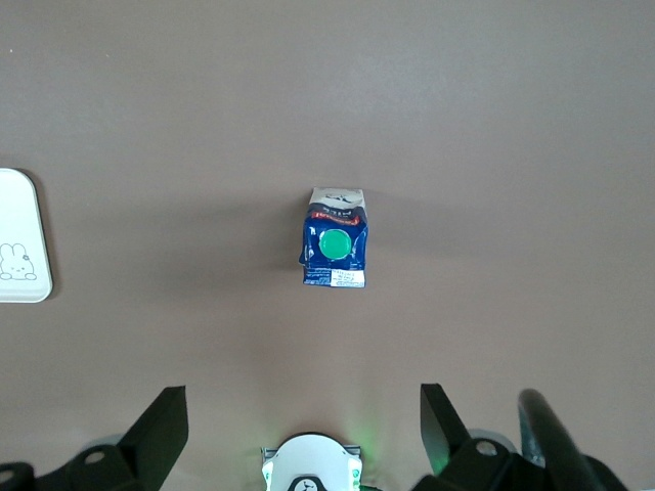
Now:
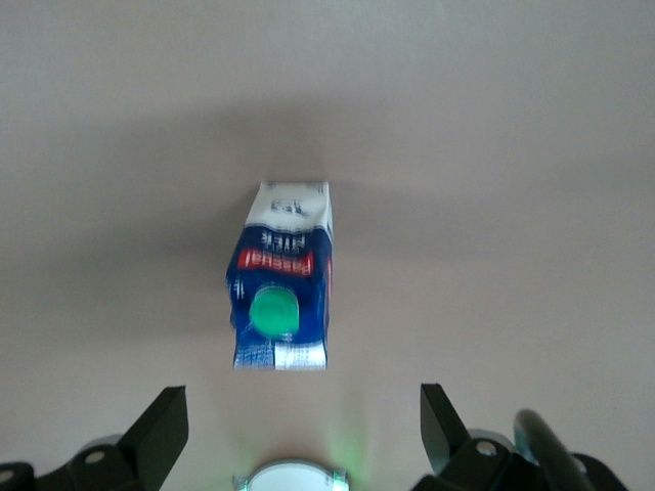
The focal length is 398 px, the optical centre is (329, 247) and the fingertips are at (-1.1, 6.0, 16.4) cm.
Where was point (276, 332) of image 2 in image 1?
[335, 256]
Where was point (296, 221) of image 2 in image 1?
[343, 204]
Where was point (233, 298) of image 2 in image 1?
[307, 235]
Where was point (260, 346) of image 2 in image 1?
[323, 268]
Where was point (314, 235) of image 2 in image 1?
[357, 209]
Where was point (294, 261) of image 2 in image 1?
[345, 220]
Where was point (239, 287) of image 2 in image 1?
[312, 228]
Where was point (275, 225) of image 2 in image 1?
[330, 205]
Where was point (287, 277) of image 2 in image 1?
[342, 225]
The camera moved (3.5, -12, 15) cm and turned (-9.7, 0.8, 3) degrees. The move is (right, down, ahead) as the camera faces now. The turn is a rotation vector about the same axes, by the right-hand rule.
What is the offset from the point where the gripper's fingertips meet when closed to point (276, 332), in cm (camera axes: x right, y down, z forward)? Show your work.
Same point in image 1: (335, 256)
Lens distortion: small
With the camera's turn undone = (335, 256) rotated by (9.7, -0.8, -3) degrees = (328, 188)
Disparity in y = 188 − 332 = -144 px
Pixels from centre = 188 − 247 = -59 px
Depth = (focal length × move down − pixels from centre × move ahead) ÷ disparity = (398 × (-12) − (-59) × 15) ÷ (-144) = (-4776 − (-885)) ÷ (-144) = -3891 ÷ (-144) = 27.0 cm
Right of the camera = (x − centre x) × depth ÷ focal length = (276 − 329) × 27.0 ÷ 398 = -3.6 cm
Down from the camera = (y − centre y) × depth ÷ focal length = (332 − 247) × 27.0 ÷ 398 = 5.8 cm
Offset = (right, down, depth) − fingertips = (-3.6, 5.8, 27.0) − (-1.1, 6.0, 16.4) = (-2.5, -0.2, 10.6) cm
If I closed now, would that point be between the fingertips? no
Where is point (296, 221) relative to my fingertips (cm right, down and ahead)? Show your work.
Same point in image 1: (343, 204)
Lens distortion: small
With the camera's turn undone = (343, 204) rotated by (9.7, -0.8, -3) degrees = (334, 133)
Disparity in y = 133 − 221 = -88 px
Pixels from centre = 133 − 247 = -114 px
Depth = (focal length × move down − pixels from centre × move ahead) ÷ disparity = (398 × (-12) − (-114) × 15) ÷ (-88) = (-4776 − (-1710)) ÷ (-88) = -3066 ÷ (-88) = 34.8 cm
Right of the camera = (x − centre x) × depth ÷ focal length = (296 − 329) × 34.8 ÷ 398 = -2.9 cm
Down from the camera = (y − centre y) × depth ÷ focal length = (221 − 247) × 34.8 ÷ 398 = -2.3 cm
Offset = (right, down, depth) − fingertips = (-2.9, -2.3, 34.8) − (-1.1, 6.0, 16.4) = (-1.8, -8.3, 18.4) cm
If I closed now, would that point be between the fingertips? no
